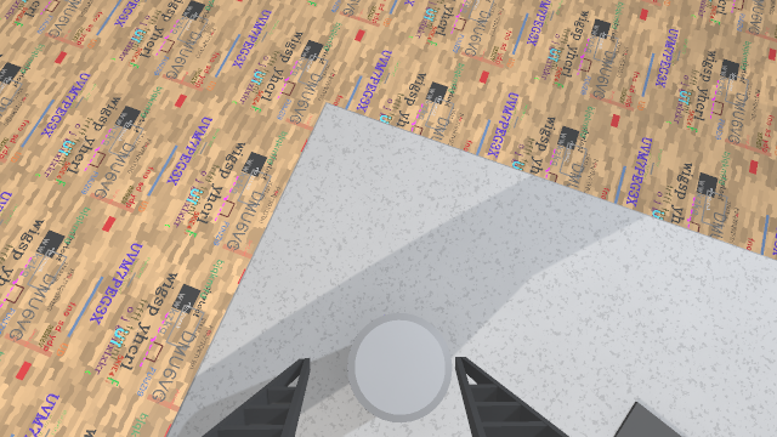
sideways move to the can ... Right 9 mm.
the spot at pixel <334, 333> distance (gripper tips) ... 234 mm.
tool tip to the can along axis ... 80 mm.
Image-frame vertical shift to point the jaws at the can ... Down.
